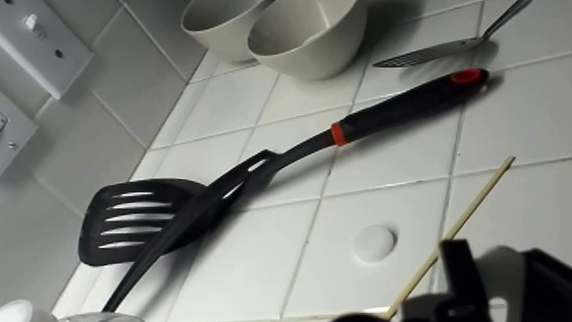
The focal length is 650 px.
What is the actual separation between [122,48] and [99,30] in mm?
31

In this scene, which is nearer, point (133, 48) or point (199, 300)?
point (199, 300)

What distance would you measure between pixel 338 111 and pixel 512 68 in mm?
164

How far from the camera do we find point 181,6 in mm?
832

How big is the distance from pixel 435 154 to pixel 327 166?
100 millimetres

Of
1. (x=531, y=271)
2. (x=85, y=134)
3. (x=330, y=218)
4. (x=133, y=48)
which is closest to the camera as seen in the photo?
(x=531, y=271)

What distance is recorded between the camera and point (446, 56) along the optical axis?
1.850 ft

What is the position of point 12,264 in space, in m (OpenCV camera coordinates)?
(-0.233, 0.091, 0.599)

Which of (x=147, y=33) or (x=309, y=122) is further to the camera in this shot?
(x=147, y=33)

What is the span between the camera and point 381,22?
2.209 feet

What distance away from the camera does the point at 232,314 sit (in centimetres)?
48.3

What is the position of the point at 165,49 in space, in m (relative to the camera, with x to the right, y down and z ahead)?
(-0.137, -0.128, 0.796)

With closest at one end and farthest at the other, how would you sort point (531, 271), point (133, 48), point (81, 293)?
1. point (531, 271)
2. point (81, 293)
3. point (133, 48)

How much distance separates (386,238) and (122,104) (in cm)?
38.7

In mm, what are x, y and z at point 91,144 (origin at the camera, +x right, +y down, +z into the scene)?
(-191, -15, 688)

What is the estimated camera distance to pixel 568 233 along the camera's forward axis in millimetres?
369

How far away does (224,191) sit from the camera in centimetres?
56.0

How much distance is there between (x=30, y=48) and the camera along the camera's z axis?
25.41 inches

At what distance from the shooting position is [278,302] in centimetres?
46.4

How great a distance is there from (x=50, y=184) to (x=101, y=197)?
60 millimetres

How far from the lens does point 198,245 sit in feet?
1.859

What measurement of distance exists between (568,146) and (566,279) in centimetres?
31.7

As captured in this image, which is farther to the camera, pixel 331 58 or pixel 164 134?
pixel 164 134
